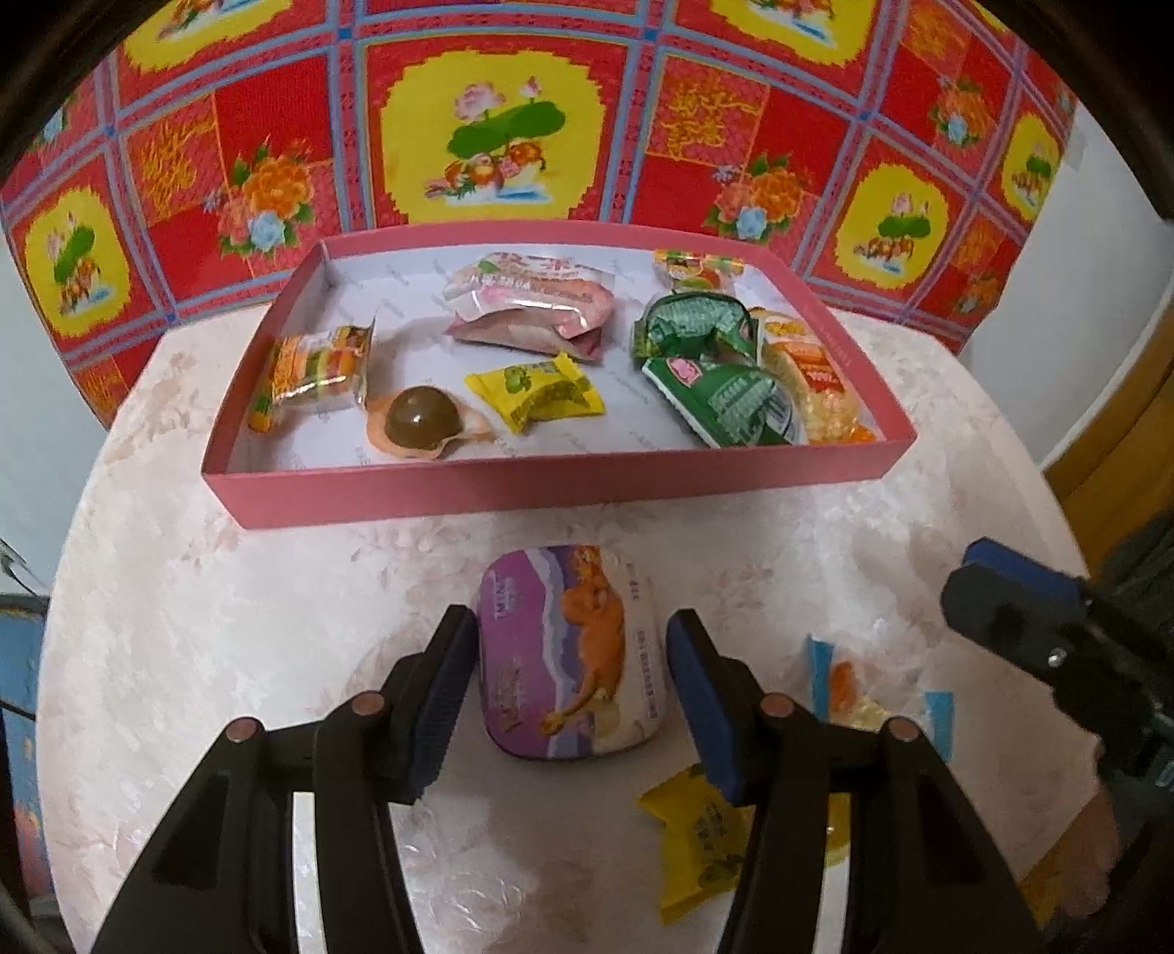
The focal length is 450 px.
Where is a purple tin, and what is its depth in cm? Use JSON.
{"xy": [569, 654], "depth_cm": 10.7}
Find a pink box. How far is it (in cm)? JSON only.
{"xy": [558, 489], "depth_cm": 14.1}
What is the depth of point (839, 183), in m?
0.20
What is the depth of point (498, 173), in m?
0.19
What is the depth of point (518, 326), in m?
0.17
